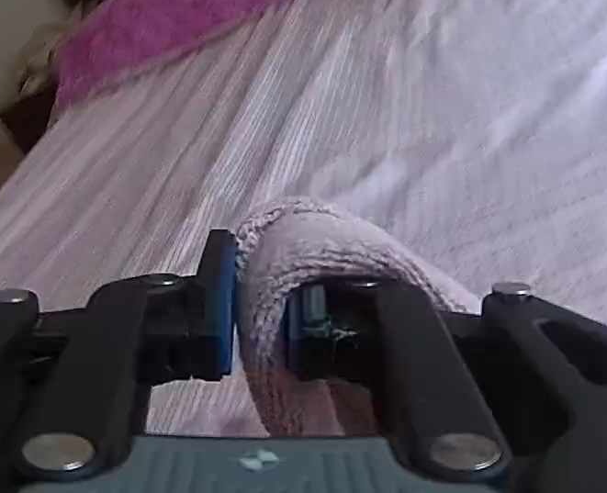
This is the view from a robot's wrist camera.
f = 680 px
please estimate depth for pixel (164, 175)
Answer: The camera is 89.8 centimeters from pixel (164, 175).
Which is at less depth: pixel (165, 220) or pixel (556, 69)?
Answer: The closer one is pixel (556, 69).
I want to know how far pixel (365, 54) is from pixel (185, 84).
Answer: Best guess: 49.3 centimeters.
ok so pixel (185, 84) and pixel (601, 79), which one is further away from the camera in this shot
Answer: Farther: pixel (185, 84)
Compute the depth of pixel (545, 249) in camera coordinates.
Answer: Depth: 40.2 centimeters.
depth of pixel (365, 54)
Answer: Somewhere near 86.9 centimeters.
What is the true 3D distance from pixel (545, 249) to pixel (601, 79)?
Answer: They're about 19.8 centimeters apart.
